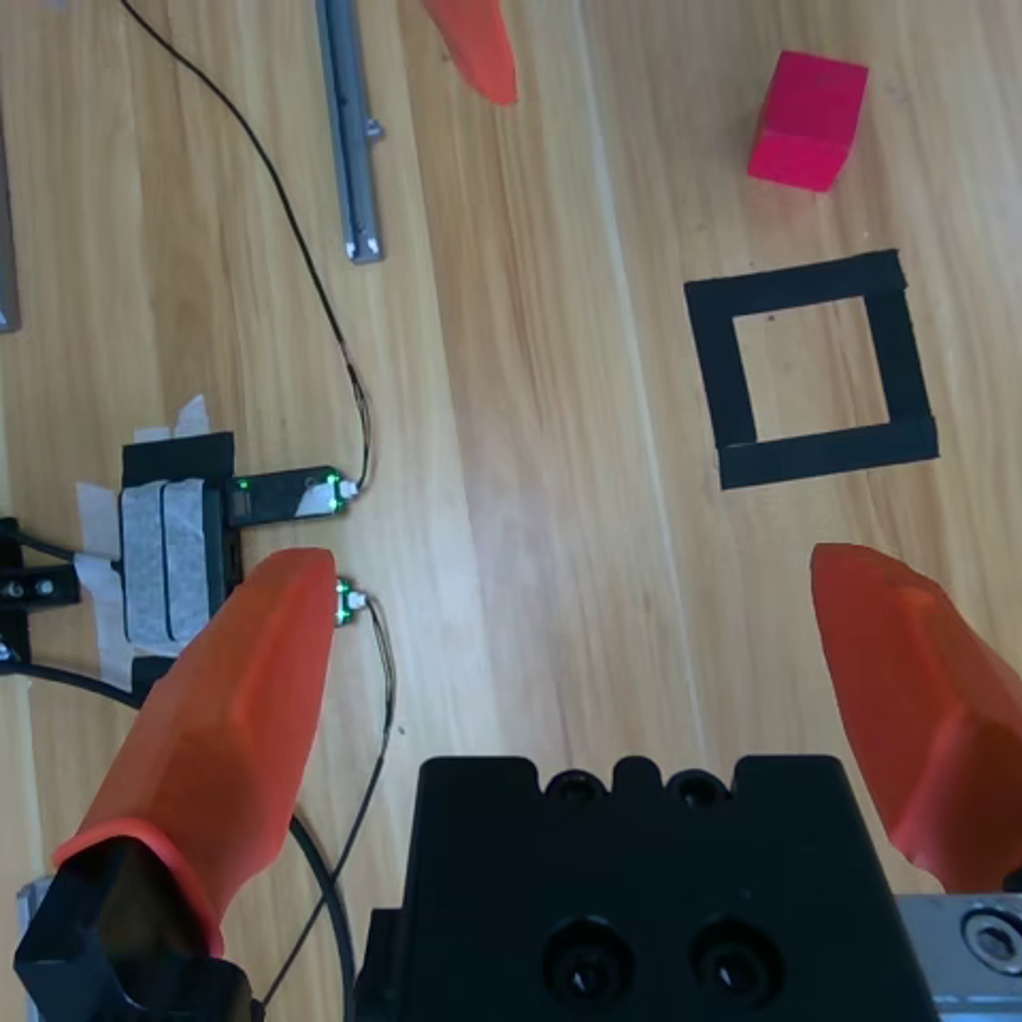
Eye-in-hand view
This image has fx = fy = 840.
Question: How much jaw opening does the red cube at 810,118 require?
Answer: The real-world width of the red cube at 810,118 is close to 4.2 cm.

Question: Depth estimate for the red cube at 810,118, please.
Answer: The red cube at 810,118 is at a depth of 36.3 cm.

